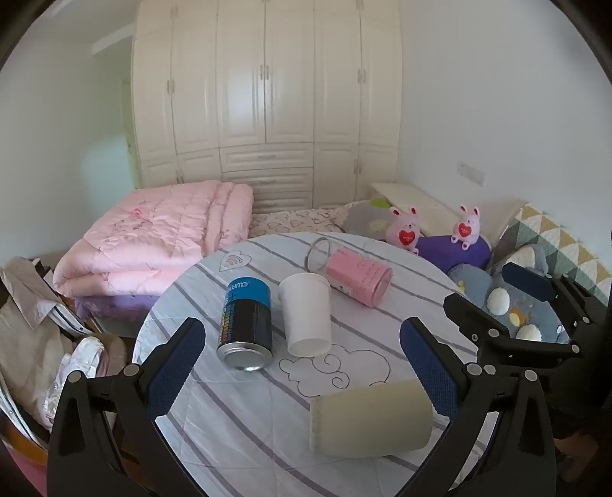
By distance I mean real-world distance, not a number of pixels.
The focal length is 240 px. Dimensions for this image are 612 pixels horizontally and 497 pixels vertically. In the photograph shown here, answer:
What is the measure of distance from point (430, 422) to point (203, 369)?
0.834ft

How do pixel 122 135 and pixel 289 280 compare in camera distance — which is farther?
pixel 122 135

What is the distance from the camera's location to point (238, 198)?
4.425 ft

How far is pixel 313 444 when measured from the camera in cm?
14.9

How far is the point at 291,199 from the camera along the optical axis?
6.716 feet

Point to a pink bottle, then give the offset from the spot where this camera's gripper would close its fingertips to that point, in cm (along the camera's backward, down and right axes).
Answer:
(354,275), offset (-20.1, 0.0, 7.6)

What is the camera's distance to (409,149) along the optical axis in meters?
1.683

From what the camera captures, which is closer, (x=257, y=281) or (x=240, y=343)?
(x=240, y=343)

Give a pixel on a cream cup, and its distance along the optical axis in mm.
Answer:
(369,423), 148 mm

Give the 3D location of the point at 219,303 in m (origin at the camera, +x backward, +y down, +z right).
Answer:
(-0.346, 0.081, -0.127)

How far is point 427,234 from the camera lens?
104.1 cm

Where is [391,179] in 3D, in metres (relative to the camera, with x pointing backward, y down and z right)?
(-2.036, -0.676, 0.846)

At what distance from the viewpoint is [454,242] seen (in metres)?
0.755

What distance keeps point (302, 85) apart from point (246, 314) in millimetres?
1884

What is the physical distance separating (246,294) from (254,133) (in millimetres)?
1776

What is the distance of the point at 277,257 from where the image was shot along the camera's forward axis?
449 mm

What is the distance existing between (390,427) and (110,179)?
3221 millimetres

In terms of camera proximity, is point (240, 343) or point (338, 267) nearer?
point (240, 343)

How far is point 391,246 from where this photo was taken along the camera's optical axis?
1.604 feet
